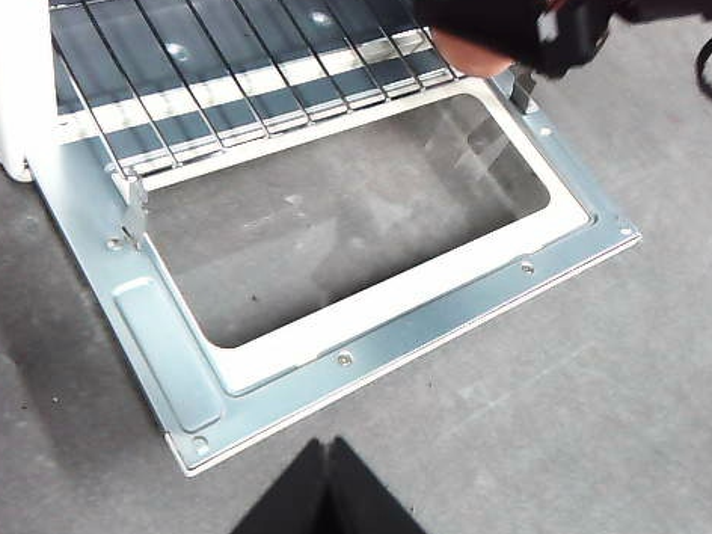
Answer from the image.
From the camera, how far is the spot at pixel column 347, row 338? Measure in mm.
319 mm

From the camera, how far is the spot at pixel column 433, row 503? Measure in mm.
336 mm

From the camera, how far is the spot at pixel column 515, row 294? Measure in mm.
358 mm

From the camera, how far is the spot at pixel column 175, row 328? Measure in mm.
297 mm

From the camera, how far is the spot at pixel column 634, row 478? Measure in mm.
380 mm

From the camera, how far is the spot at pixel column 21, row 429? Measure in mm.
291 mm

